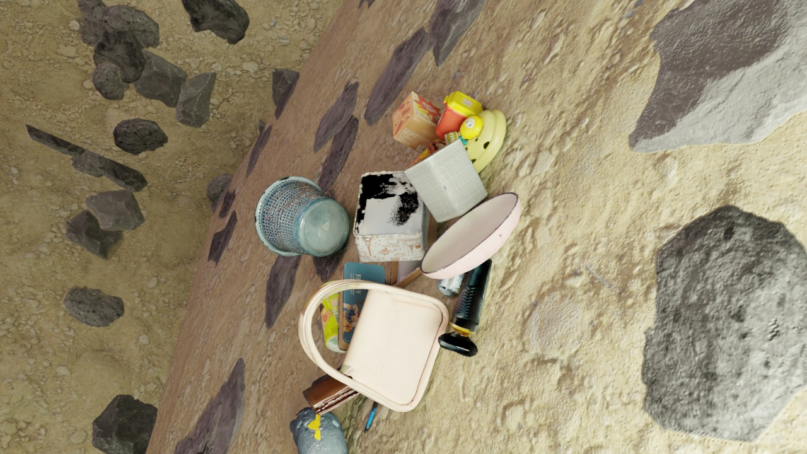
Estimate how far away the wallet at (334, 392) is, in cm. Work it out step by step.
Edge pixels: (316, 413), (355, 390)
Physical size ~ 8.7 cm
Size in pixels = sqrt((355 - 316)**2 + (413 - 390)**2) = 45 px
Focal length ~ 580 px
Distance = focal length * physical size / size in pixels = 580 * 8.7 / 45 = 112.1 cm
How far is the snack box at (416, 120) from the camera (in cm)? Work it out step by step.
Edge pixels: (414, 91), (414, 150)
Physical size ~ 12.8 cm
Size in pixels = 150 - 91 = 59 px
Distance = focal length * physical size / size in pixels = 580 * 12.8 / 59 = 125.8 cm
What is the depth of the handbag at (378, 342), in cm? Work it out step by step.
Edge pixels: (298, 320), (436, 359)
Physical size ~ 23.0 cm
Size in pixels = sqrt((436 - 298)**2 + (359 - 320)**2) = 143 px
Distance = focal length * physical size / size in pixels = 580 * 23.0 / 143 = 93.3 cm
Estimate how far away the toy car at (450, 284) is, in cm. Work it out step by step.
Edge pixels: (437, 285), (462, 285)
Physical size ~ 4.2 cm
Size in pixels = 462 - 437 = 25 px
Distance = focal length * physical size / size in pixels = 580 * 4.2 / 25 = 97.4 cm
